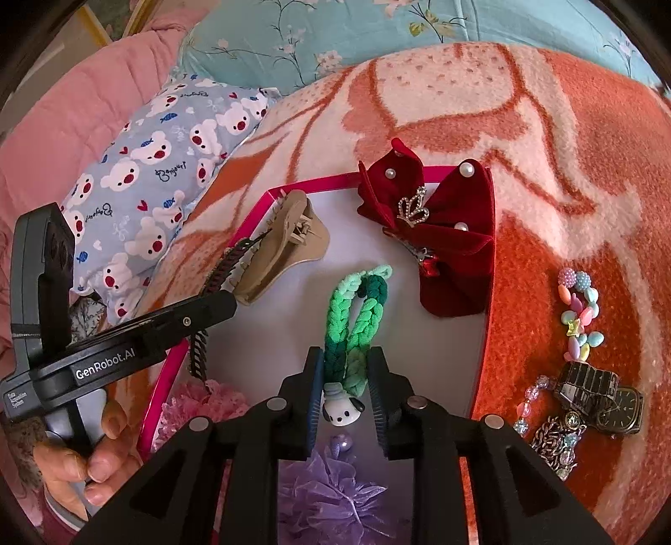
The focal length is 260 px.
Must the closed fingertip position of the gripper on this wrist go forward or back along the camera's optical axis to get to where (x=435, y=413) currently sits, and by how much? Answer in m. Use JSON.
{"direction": "back", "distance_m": 0.059}

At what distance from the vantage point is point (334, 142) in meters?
0.28

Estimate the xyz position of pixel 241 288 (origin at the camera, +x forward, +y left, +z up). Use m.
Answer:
(0.181, 0.073, 0.000)

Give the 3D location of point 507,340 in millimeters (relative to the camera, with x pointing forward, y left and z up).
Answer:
(116, -90, -28)

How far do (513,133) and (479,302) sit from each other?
0.20 m

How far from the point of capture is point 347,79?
30.4 cm

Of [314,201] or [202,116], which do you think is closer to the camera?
[314,201]

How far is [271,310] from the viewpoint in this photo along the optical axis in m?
0.19

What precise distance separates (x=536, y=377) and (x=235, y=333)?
0.21 meters

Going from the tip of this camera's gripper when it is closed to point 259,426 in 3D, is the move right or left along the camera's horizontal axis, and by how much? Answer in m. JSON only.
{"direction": "left", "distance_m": 0.025}

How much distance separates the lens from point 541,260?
128mm

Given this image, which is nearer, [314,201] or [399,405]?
[399,405]

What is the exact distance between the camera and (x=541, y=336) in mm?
109

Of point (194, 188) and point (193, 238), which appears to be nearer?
point (193, 238)

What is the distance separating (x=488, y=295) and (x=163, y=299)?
1.164ft

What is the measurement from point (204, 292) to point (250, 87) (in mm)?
513

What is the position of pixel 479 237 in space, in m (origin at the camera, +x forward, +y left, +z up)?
(0.103, -0.062, 0.023)

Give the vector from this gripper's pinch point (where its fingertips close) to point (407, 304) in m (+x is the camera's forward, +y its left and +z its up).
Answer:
(0.017, -0.037, 0.027)

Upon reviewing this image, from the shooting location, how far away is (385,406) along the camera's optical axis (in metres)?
0.08

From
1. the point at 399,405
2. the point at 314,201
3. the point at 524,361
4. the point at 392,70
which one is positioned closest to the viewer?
the point at 399,405

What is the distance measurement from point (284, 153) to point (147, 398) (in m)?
0.35

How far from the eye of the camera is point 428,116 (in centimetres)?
22.7

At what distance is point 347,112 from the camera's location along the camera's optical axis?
0.962ft

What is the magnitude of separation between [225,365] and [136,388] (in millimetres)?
153

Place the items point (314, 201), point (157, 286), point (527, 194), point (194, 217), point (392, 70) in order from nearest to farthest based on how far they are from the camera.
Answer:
point (527, 194) < point (314, 201) < point (392, 70) < point (157, 286) < point (194, 217)

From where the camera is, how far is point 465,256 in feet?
0.37

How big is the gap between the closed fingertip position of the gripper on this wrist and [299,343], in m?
0.04
